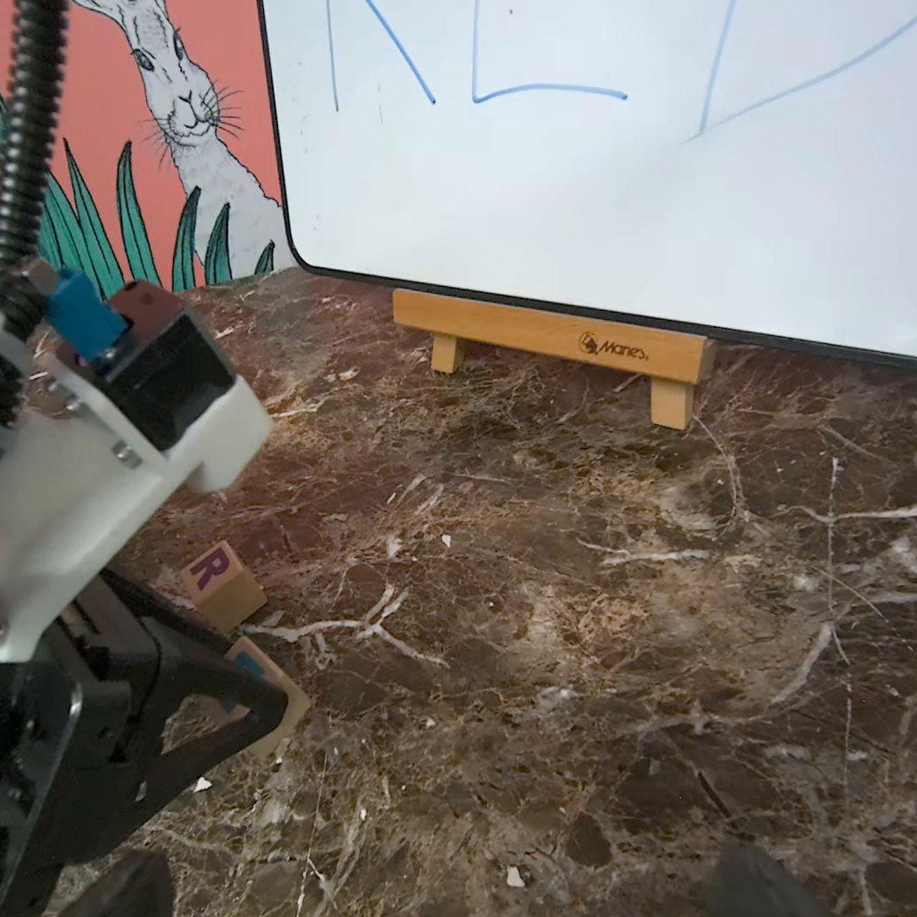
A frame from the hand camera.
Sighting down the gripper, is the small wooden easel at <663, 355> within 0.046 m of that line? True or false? False
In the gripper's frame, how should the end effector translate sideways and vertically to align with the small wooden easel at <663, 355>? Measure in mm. Right by 111 mm, up by 29 mm
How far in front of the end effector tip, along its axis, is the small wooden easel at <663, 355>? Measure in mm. 237 mm
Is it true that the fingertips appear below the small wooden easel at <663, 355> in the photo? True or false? True
